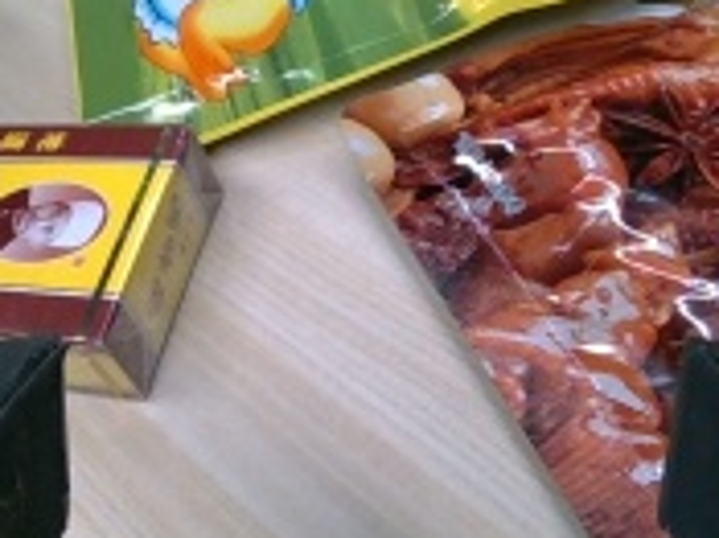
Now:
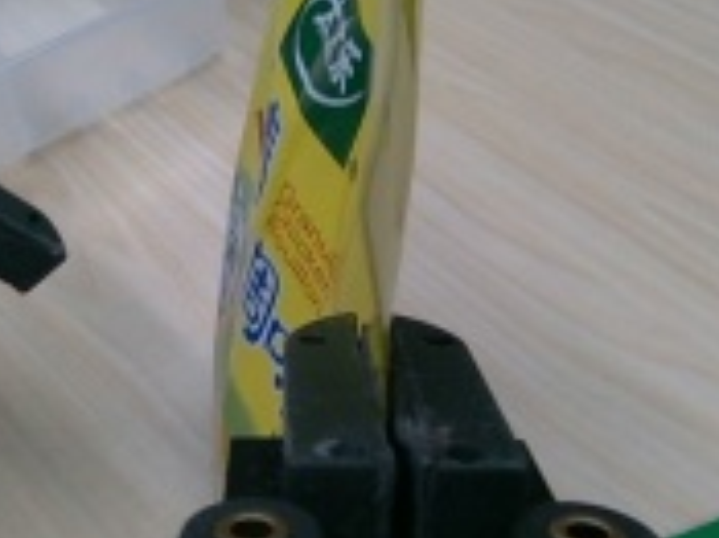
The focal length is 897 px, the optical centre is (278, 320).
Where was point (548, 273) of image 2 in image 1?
out of view
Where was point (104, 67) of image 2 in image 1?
out of view
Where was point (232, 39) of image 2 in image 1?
out of view
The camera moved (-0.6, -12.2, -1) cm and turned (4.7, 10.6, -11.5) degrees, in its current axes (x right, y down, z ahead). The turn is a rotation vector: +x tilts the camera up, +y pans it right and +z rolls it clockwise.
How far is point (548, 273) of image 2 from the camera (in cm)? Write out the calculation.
Same point in image 1: out of view, so can't triangulate
Estimated depth ≈ 32.0 cm
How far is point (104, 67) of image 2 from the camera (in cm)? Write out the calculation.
Same point in image 1: out of view, so can't triangulate
Estimated depth ≈ 35.0 cm
